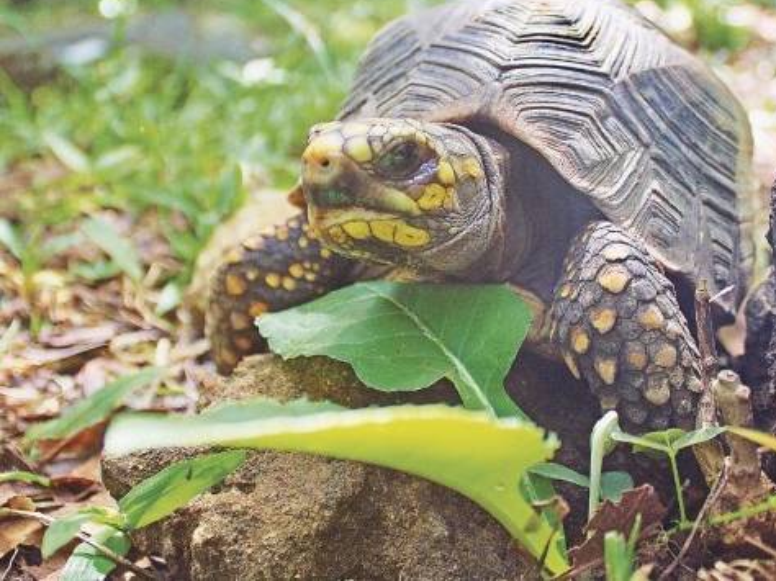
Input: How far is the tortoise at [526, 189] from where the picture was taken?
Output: 70.6 centimeters
